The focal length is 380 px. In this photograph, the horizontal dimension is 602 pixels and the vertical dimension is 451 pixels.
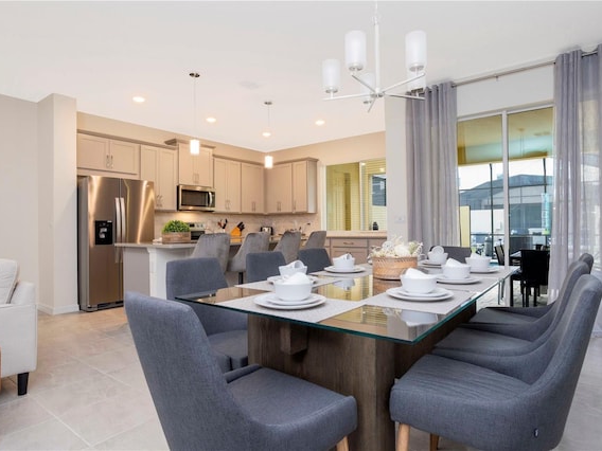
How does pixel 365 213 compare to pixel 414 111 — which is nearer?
pixel 414 111

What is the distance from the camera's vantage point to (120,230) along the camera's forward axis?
16.6 ft

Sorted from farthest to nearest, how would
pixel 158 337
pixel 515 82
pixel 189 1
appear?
pixel 515 82
pixel 189 1
pixel 158 337

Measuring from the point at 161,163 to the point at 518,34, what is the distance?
4.92 meters

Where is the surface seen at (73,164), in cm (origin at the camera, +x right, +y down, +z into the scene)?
(-284, -76, 480)

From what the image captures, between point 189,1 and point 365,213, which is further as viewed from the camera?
point 365,213

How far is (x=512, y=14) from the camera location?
2.92 metres

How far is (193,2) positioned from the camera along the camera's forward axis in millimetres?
2755

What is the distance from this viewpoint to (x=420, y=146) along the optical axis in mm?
4418

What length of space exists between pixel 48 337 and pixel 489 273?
3.89 metres

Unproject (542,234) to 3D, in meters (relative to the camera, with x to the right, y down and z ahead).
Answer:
(2.52, 0.09, 3.90)

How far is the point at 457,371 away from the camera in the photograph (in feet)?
4.49

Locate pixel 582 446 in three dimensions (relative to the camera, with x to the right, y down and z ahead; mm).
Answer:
(1301, 1021, 1717)

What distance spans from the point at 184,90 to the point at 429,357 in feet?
13.3

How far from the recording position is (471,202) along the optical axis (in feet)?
14.3

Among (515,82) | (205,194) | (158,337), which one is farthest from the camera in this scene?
(205,194)

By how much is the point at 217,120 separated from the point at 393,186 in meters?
2.76

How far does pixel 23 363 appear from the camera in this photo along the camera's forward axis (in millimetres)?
2406

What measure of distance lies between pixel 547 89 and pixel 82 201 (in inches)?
215

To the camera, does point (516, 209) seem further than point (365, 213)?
No

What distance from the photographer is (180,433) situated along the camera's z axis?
952mm

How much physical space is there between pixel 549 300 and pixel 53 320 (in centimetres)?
533

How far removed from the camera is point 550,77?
3707 millimetres
